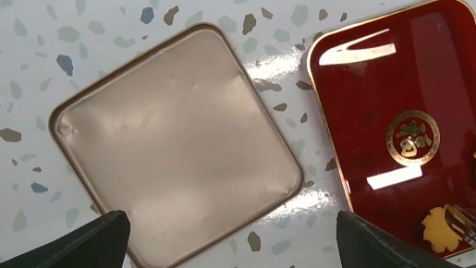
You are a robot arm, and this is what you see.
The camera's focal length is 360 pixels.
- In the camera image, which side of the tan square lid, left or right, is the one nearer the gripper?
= right
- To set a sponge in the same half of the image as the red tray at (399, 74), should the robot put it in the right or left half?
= right
